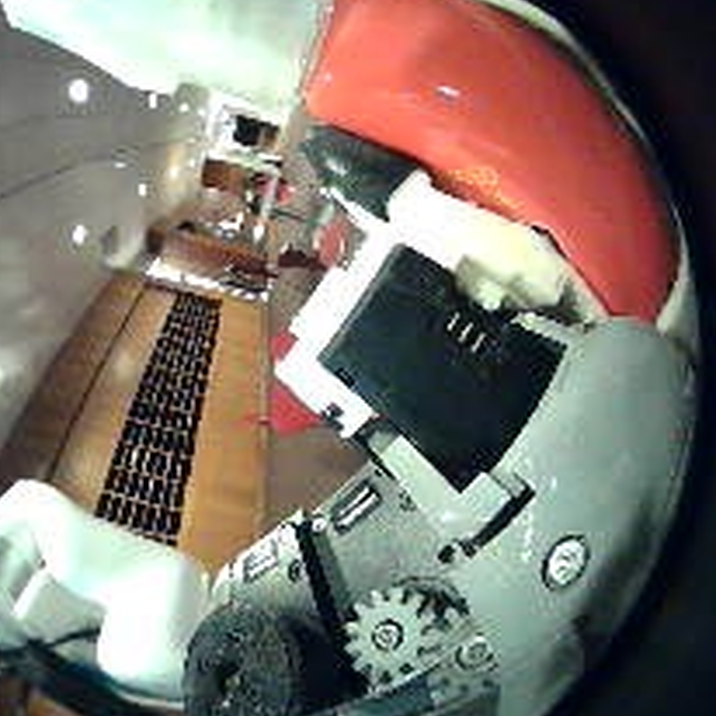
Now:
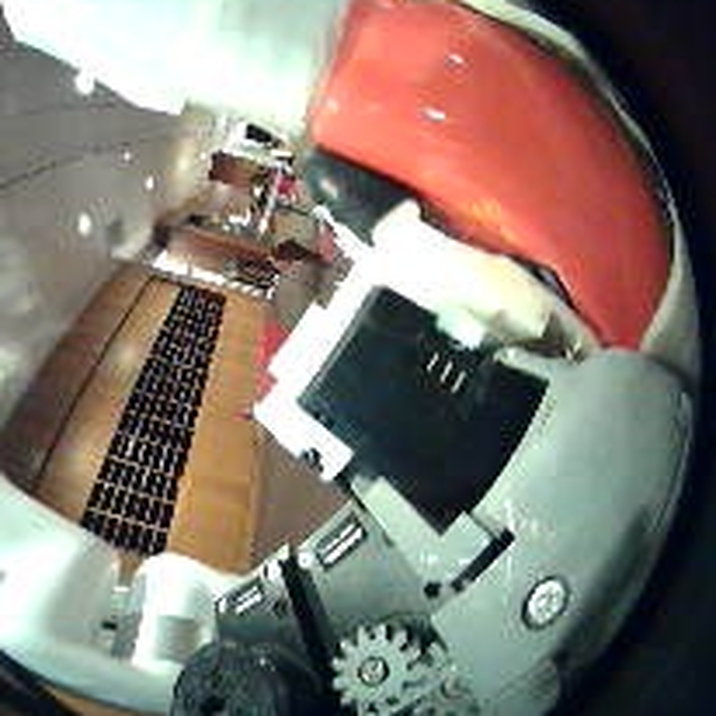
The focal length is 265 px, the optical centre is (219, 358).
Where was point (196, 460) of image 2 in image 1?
[200, 466]
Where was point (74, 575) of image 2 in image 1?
[184, 591]
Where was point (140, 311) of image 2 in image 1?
[137, 318]
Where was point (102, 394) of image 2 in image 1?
[104, 402]
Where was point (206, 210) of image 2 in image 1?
[198, 216]
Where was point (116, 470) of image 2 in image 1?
[122, 480]
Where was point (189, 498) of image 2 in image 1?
[195, 505]
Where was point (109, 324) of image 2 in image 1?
[107, 333]
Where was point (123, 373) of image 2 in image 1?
[123, 381]
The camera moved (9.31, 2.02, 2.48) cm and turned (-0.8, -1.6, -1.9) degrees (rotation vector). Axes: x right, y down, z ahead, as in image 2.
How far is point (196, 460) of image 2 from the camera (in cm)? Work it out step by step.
Same point in image 1: (200, 466)
Lens distortion: small
Without the rotation = (200, 466) rotated by (0.8, 1.6, 1.9) degrees = (204, 461)
Shift in x = 204 - 196 = 8 px, too small to triangulate
Depth ≈ 289.4 cm
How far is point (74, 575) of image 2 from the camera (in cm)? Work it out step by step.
Same point in image 1: (184, 591)
Lens distortion: too large to triangulate
Depth ≈ 17.0 cm
